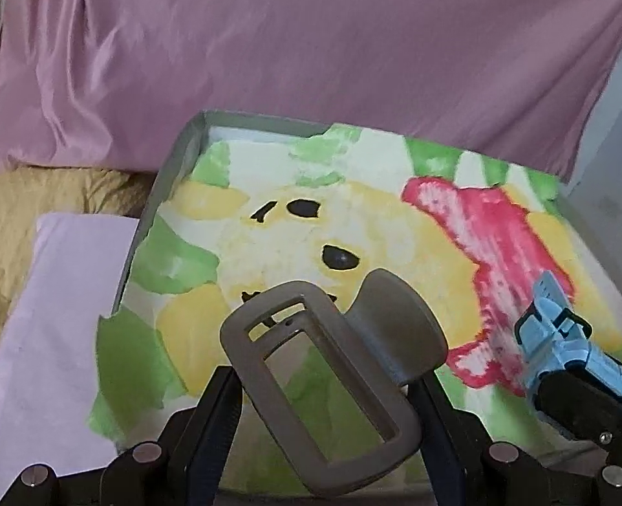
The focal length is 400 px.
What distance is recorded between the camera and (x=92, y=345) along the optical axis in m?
0.16

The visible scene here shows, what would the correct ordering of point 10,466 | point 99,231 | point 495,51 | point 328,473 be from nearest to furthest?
1. point 328,473
2. point 10,466
3. point 99,231
4. point 495,51

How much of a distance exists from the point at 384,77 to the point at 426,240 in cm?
71.2

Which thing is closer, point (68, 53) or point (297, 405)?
point (297, 405)

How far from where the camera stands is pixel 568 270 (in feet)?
0.97

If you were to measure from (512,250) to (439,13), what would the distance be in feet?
2.41

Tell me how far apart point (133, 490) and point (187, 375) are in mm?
93

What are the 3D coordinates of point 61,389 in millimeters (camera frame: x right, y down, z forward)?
(-107, 56, 138)

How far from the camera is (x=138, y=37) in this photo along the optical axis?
0.65 meters

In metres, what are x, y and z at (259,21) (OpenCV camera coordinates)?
(-0.110, -0.483, 0.726)

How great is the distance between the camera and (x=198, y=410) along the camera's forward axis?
90 mm

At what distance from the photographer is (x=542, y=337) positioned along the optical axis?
160 millimetres

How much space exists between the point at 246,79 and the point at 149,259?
0.74 m

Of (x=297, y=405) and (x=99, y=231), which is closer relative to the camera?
(x=297, y=405)

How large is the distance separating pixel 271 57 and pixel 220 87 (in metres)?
0.13

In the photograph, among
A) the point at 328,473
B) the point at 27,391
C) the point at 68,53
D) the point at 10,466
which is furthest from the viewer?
the point at 68,53

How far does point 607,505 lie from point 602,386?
0.11 m

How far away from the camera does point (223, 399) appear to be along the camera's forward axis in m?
0.10

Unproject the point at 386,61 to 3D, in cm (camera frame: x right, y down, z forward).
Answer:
(17.0, -44.3, 82.9)

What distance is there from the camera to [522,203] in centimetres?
32.9

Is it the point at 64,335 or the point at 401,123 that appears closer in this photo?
the point at 64,335

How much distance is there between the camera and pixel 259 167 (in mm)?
276

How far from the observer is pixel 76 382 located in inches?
5.63
